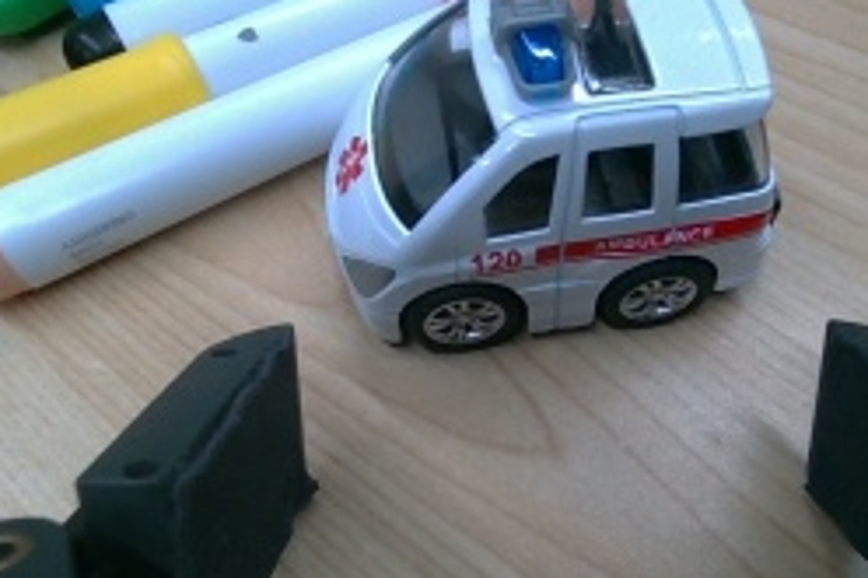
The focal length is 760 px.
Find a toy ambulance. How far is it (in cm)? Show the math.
Position in the image: (565, 159)
Opposite edges: (328, 176), (765, 122)
Span in pixels = √((765 − 328)² + (176 − 122)²) = 440 px
True span ≈ 5.0 cm
Distance from the camera = focal length × true span / span in pixels = 760 × 5.0 / 440 = 8.6 cm
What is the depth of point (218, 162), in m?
0.124
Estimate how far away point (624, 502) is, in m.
0.105
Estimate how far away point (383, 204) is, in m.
0.085
